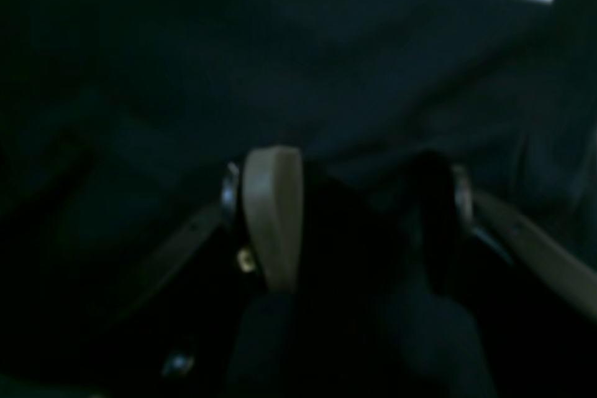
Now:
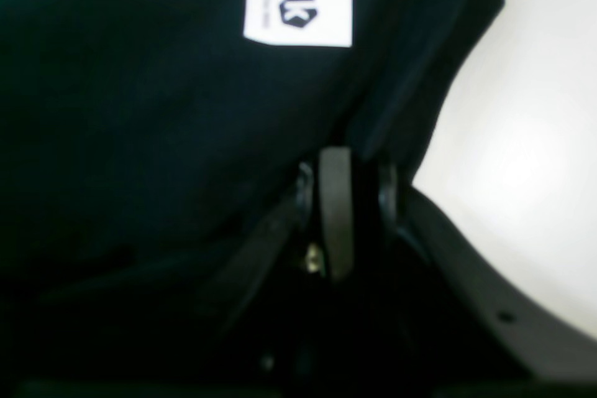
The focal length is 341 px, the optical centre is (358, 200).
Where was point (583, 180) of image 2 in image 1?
out of view
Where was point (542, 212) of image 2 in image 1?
out of view
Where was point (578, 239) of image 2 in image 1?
out of view
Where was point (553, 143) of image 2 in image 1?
out of view
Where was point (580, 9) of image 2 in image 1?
out of view
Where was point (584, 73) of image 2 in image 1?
out of view
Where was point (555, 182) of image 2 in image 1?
out of view
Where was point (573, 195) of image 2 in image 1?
out of view
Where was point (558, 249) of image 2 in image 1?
out of view
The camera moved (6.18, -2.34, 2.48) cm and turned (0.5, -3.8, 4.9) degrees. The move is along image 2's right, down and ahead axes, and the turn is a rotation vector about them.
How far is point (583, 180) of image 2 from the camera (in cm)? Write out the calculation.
Same point in image 1: out of view, so can't triangulate
Depth ≈ 11.4 cm
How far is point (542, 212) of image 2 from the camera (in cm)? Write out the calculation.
Same point in image 1: out of view, so can't triangulate
Depth ≈ 11.4 cm
